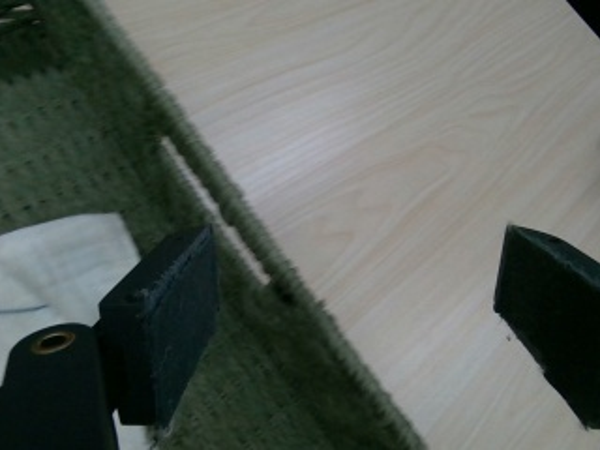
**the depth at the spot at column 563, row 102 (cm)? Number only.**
41.5

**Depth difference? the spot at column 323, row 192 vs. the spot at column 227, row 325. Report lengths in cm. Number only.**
5.3

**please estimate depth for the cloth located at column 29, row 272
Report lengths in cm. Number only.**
18.5

